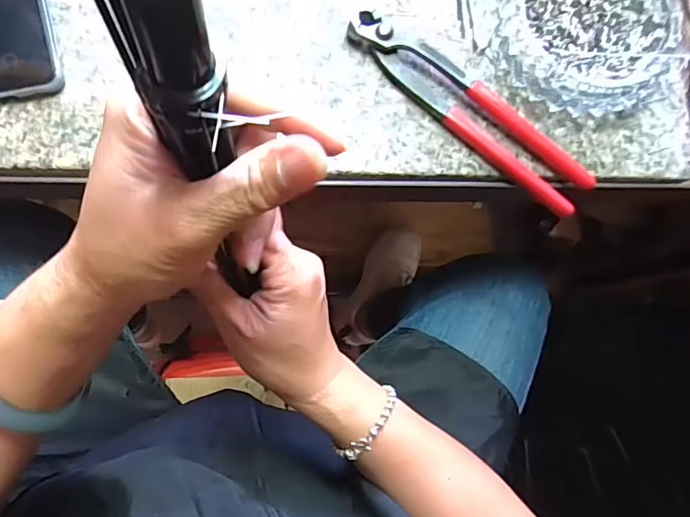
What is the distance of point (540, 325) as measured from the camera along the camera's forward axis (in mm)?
504

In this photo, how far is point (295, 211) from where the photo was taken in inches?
40.61

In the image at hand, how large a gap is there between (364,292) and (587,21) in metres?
0.61

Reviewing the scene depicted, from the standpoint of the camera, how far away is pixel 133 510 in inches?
8.20

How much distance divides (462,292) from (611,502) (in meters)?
0.76

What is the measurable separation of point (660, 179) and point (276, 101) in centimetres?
27.9

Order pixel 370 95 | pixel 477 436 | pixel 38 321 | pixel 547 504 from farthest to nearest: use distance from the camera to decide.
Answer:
1. pixel 547 504
2. pixel 477 436
3. pixel 370 95
4. pixel 38 321

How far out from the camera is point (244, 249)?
0.18m

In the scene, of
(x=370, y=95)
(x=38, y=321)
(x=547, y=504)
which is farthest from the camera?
(x=547, y=504)

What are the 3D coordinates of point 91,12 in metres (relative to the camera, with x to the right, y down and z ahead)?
(-0.178, -0.172, 0.325)

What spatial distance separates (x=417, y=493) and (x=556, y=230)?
889mm

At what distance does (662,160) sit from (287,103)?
0.27 meters

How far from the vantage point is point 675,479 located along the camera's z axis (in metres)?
1.04

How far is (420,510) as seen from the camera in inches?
11.37

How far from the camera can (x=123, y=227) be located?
6.18 inches

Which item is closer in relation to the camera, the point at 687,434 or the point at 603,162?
the point at 603,162

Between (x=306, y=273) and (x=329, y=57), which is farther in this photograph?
(x=329, y=57)

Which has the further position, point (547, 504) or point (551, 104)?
point (547, 504)

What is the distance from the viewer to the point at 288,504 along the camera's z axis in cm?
30.8

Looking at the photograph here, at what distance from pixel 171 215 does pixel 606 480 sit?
1103 millimetres

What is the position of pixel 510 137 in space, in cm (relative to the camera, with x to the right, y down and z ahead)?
(11.4, -8.5, 36.5)

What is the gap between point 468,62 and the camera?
14.60 inches

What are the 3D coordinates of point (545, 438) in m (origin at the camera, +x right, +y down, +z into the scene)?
(0.409, 0.377, 1.057)
